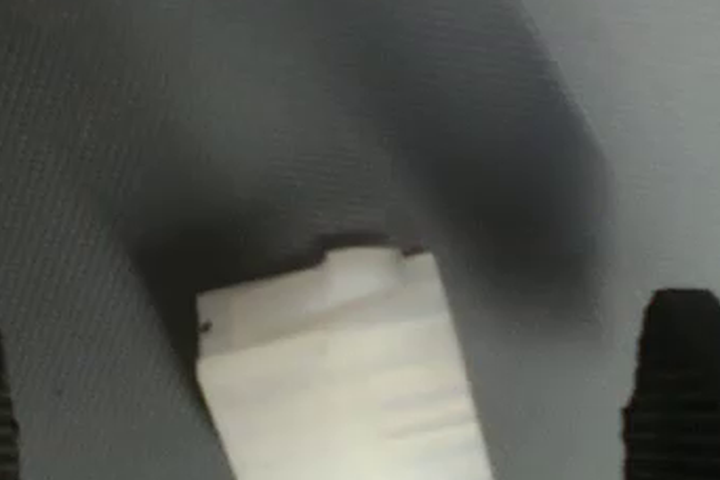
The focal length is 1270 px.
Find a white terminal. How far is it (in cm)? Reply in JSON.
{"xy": [333, 377], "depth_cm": 12.2}
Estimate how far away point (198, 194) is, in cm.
11.6
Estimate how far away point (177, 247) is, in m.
0.119
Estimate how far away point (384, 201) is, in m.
0.118
